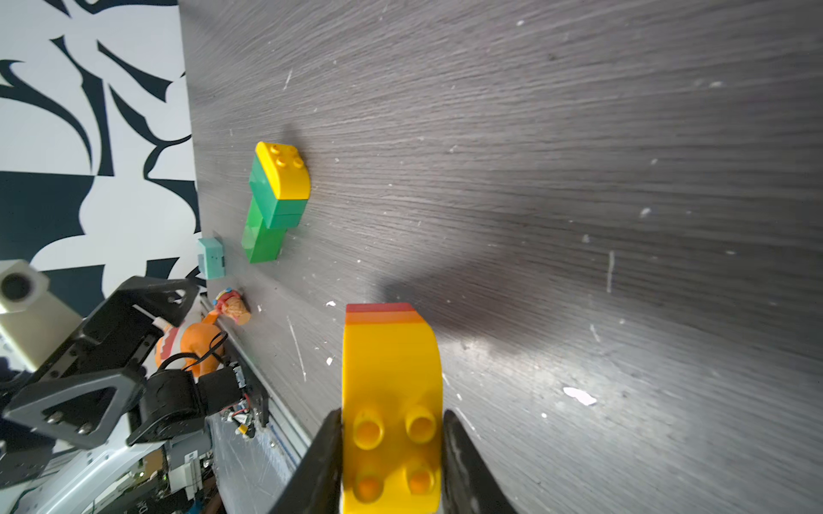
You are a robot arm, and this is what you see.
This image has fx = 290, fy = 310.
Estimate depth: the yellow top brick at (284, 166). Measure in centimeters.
26.9 cm
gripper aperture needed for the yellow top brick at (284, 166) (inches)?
1.4 in
